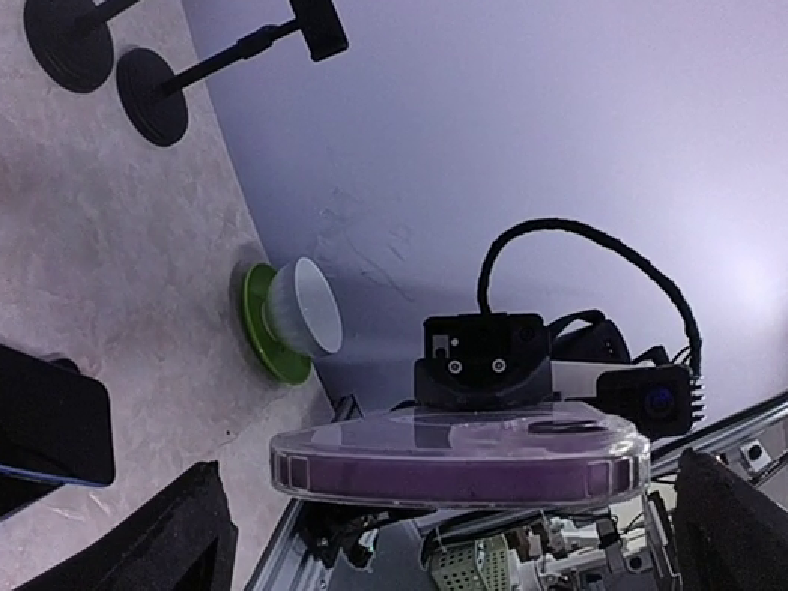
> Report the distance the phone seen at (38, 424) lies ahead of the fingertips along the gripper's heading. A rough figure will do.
That'd be 4 in.
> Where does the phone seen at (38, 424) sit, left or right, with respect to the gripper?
From what I can see, left.
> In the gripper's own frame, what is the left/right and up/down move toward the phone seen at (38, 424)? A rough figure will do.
You'd move 9 in to the left and 4 in down.
